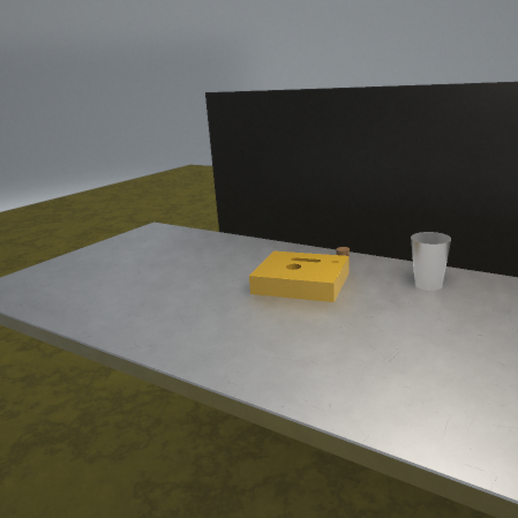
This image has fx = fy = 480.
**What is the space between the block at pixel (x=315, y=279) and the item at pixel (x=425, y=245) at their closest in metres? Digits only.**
0.130

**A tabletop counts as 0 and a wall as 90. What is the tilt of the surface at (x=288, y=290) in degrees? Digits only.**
90

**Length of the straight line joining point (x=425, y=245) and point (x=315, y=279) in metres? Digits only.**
0.208

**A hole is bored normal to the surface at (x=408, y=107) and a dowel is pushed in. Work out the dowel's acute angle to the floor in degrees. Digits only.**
0

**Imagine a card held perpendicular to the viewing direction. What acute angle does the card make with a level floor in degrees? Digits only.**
69

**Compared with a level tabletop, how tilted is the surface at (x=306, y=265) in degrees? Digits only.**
3

